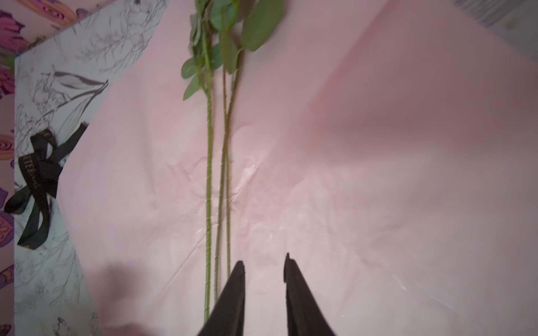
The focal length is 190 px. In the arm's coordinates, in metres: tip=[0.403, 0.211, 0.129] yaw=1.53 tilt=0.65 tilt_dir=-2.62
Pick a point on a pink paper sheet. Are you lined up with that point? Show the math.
Pink paper sheet: pixel (385, 126)
Going straight down, the gripper lands at: (303, 220)
Offset right in the picture ≈ 0.080 m
Offset up in the picture ≈ 0.088 m
Picture right, in the arm's axes = (cos(yaw), sin(yaw)) = (cos(1.53), sin(1.53)) = (0.041, 0.999)
Picture up, in the arm's axes = (-sin(yaw), cos(yaw)) = (-0.999, 0.041)
Move = offset right * picture right + offset up * picture up = 0.080 * (0.041, 0.999) + 0.088 * (-0.999, 0.041) = (-0.085, 0.084) m
New position = tip + move = (0.403, 0.211) + (-0.085, 0.084) = (0.318, 0.295) m
Distance to move = sqrt((-0.085)^2 + 0.084^2) = 0.120 m
Lined up (within 0.02 m)? 0.120 >= 0.02, so no
